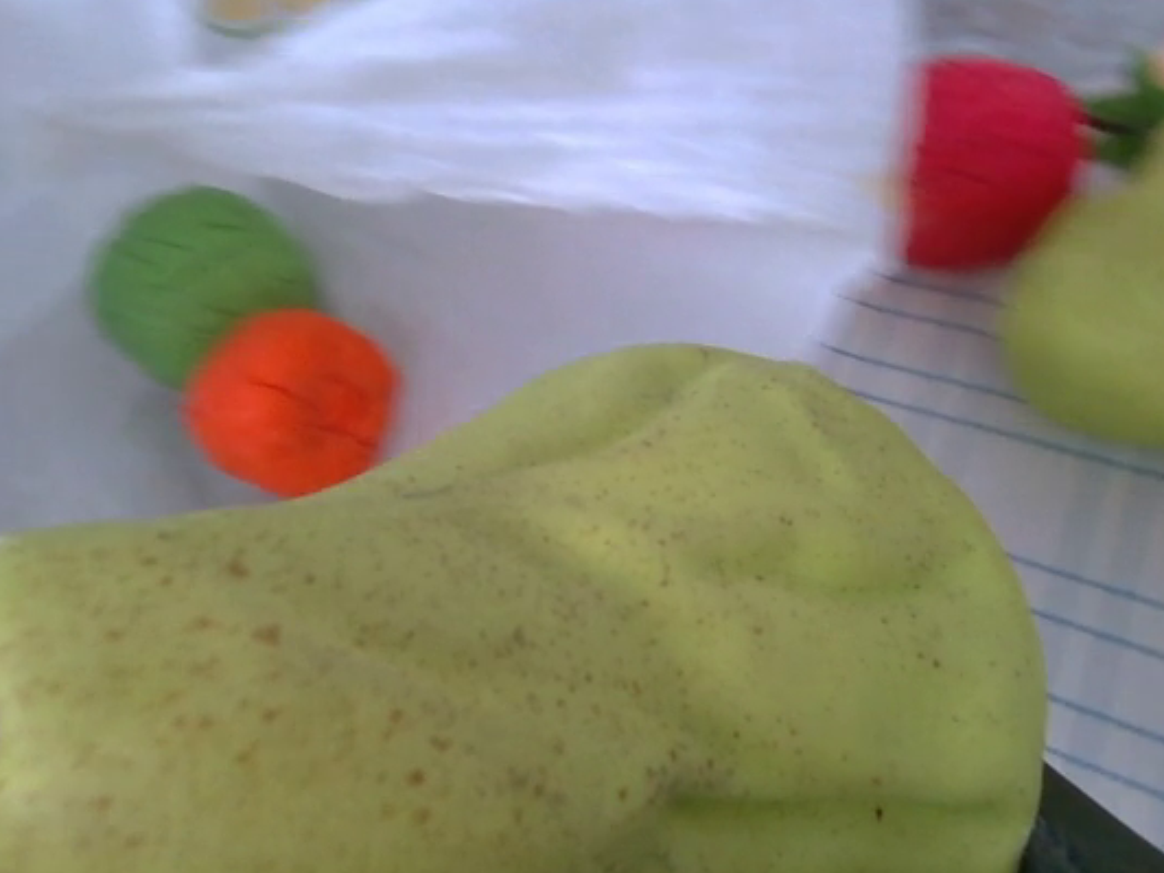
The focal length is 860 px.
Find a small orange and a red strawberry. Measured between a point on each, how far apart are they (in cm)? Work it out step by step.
Small orange: pixel (294, 403), depth ≈ 25.6 cm
Red strawberry: pixel (994, 163), depth ≈ 23.1 cm
Offset across the image ≈ 21.0 cm
Depth offset = 25.6 − 23.1 = 2.5 cm
Straight-line distance = √(offset across the image² + depth offset²) = √(21.0² + 2.5²) = 21.1 cm
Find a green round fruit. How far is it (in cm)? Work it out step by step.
Position in the image: (198, 274)
Opposite edges: (104, 332), (281, 224)
Size in pixels = √((281 − 104)² + (332 − 224)²) = 207 px
Real size ≈ 6.9 cm
Distance from the camera = focal length × real size / size in pixels = 860 × 6.9 / 207 = 28.7 cm
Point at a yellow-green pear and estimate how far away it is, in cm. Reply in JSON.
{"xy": [569, 646], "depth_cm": 6.4}
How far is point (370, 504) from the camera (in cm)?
7.1
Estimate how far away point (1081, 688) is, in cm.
20.7
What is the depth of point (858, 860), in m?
0.065
